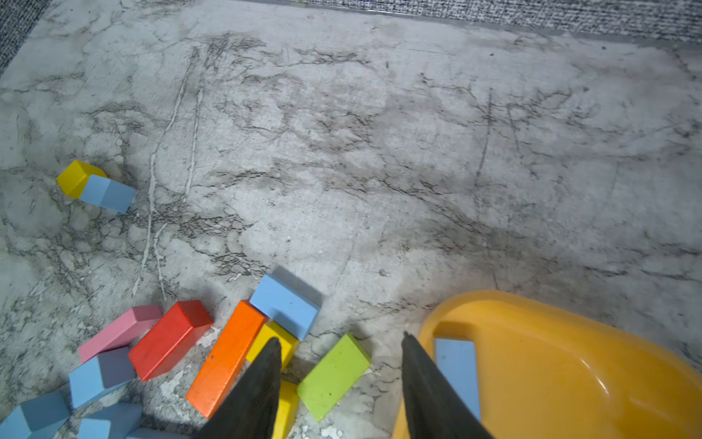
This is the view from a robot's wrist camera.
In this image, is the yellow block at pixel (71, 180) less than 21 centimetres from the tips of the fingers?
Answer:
no
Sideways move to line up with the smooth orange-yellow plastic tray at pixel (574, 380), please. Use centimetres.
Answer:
right 17.8 centimetres
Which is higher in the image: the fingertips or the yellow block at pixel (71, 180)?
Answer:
the yellow block at pixel (71, 180)
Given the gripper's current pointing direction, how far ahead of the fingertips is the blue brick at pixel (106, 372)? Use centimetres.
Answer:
around 7.4 centimetres
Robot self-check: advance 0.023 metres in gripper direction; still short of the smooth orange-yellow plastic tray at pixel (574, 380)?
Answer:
yes
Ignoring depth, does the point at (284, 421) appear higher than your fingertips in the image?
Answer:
no
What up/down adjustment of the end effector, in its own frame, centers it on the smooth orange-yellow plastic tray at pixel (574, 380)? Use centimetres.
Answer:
down 10.4 centimetres
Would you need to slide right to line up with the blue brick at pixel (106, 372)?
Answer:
no
